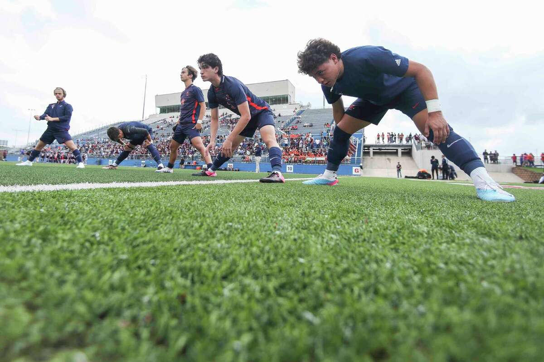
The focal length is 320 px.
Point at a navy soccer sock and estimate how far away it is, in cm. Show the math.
Pixel: (459, 152)
Edges: (430, 129), (482, 166)
Apparent size = sqrt((482 - 430)^2 + (166 - 129)^2) = 64 px
Physical size ≈ 37.8 cm
Distance = focal length * physical size / apparent size = 320 * 37.8 / 64 = 189.0 cm
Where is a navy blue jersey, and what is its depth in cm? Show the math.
Pixel: (370, 76)
Edges: (321, 86), (407, 68)
Apparent size = sqrt((407 - 321)^2 + (86 - 68)^2) = 88 px
Physical size ≈ 52.7 cm
Distance = focal length * physical size / apparent size = 320 * 52.7 / 88 = 191.6 cm
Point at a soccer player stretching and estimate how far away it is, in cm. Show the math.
Pixel: (383, 95)
Edges: (299, 51), (513, 196)
Apparent size = sqrt((513 - 299)^2 + (196 - 51)^2) = 258 px
Physical size ≈ 156.8 cm
Distance = focal length * physical size / apparent size = 320 * 156.8 / 258 = 194.5 cm
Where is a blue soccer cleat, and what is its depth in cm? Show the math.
Pixel: (494, 193)
Edges: (476, 189), (515, 198)
Apparent size = sqrt((515 - 476)^2 + (198 - 189)^2) = 40 px
Physical size ≈ 21.6 cm
Distance = focal length * physical size / apparent size = 320 * 21.6 / 40 = 172.8 cm
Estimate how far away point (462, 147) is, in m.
1.867
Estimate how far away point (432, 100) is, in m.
1.841
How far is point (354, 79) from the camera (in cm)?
191.3
